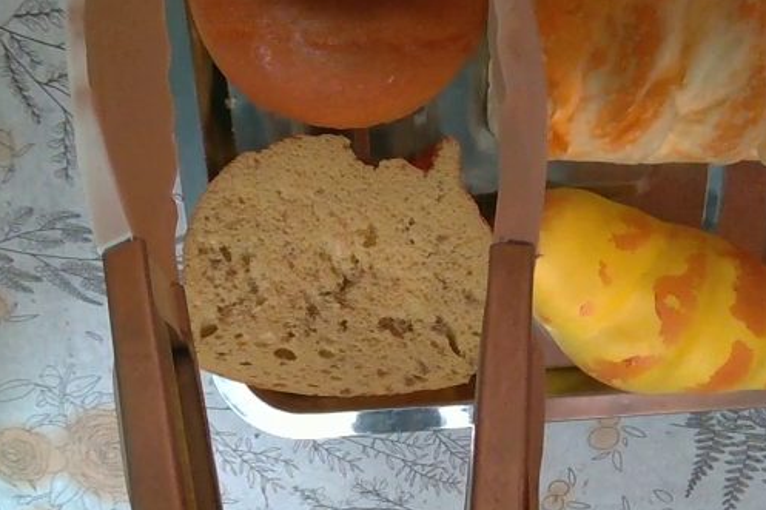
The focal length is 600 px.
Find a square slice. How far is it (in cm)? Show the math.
Pixel: (330, 278)
Edges: (330, 396), (343, 137)
Span in pixels = sqrt((343 - 330)^2 + (396 - 137)^2) = 259 px
Actual span: about 8.8 cm
Distance from the camera = focal length * actual span / span in pixels = 600 * 8.8 / 259 = 20.4 cm
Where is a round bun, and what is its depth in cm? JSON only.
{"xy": [330, 33], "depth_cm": 16.4}
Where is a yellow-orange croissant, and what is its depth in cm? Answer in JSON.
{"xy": [654, 302], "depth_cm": 19.4}
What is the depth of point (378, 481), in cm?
26.2
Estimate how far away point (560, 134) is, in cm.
18.1
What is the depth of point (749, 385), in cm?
21.2
